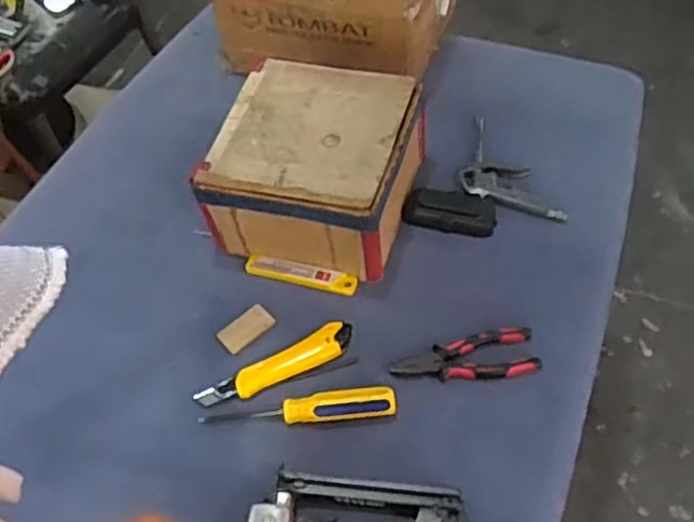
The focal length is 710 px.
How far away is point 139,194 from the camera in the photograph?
98.4cm

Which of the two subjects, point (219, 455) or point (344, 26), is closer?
point (219, 455)

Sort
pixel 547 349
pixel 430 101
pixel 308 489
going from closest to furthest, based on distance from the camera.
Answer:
pixel 308 489, pixel 547 349, pixel 430 101

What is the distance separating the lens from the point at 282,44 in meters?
1.018

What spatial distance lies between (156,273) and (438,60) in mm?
511

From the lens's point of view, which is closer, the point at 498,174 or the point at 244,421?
the point at 244,421

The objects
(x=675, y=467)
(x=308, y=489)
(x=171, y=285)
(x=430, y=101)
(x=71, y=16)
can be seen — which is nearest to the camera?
(x=308, y=489)

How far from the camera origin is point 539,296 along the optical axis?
2.661ft

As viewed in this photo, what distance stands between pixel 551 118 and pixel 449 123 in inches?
5.77

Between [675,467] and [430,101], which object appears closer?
[430,101]

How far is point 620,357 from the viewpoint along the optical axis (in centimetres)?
160.7

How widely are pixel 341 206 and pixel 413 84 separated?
212mm

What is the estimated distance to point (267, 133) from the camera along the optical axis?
823mm

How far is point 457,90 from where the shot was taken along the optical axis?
100.4 centimetres

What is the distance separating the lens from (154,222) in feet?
3.093

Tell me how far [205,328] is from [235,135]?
0.747ft

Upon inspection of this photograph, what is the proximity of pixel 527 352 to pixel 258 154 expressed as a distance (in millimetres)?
370

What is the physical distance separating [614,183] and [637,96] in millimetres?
171

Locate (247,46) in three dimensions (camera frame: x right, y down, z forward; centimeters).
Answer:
(-14.8, -31.7, 104.9)

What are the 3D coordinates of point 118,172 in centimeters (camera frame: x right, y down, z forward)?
(-33.0, -12.8, 102.1)

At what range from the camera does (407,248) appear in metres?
0.864

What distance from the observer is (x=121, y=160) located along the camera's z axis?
1.041m

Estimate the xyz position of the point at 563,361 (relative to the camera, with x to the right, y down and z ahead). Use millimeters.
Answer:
(232, 108, 760)
